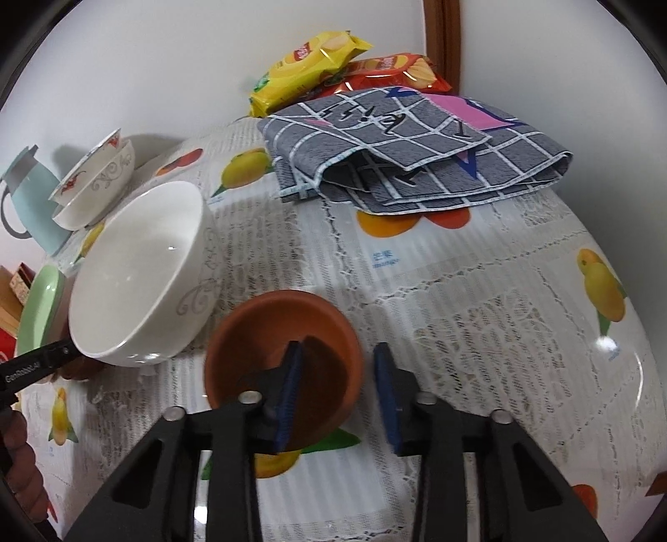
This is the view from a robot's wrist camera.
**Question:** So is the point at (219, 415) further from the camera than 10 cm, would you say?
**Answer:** No.

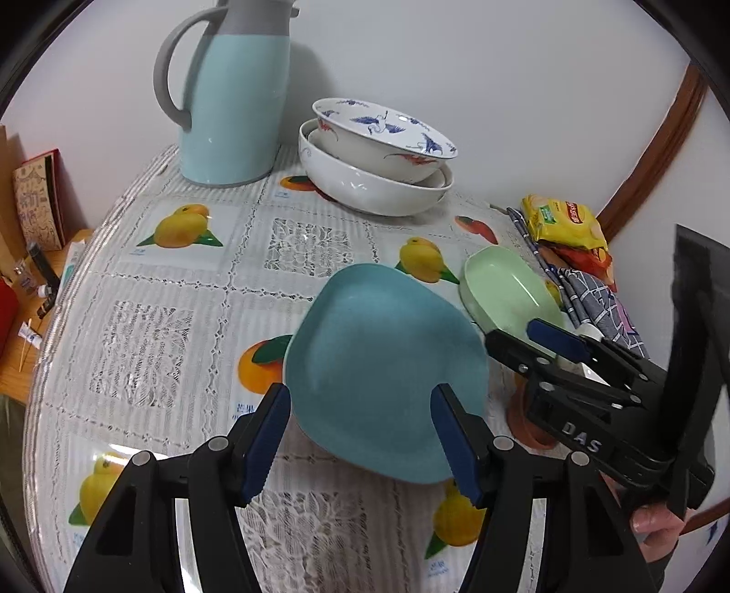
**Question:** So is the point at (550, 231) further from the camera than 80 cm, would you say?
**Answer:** No.

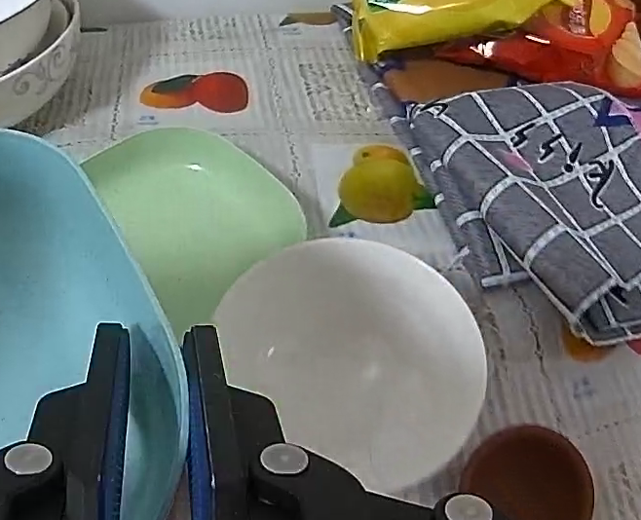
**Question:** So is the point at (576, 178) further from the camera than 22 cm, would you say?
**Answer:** Yes.

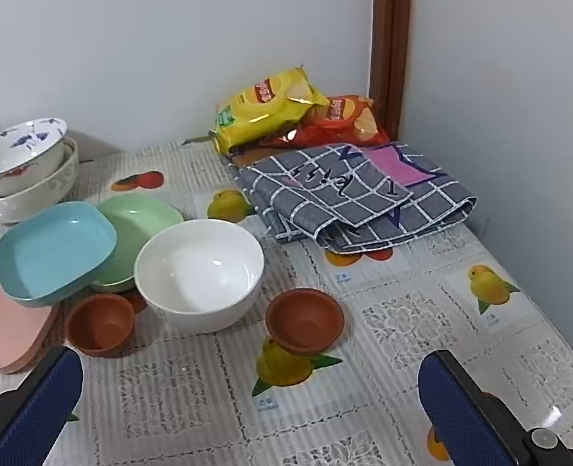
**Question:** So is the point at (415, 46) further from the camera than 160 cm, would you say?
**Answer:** No.

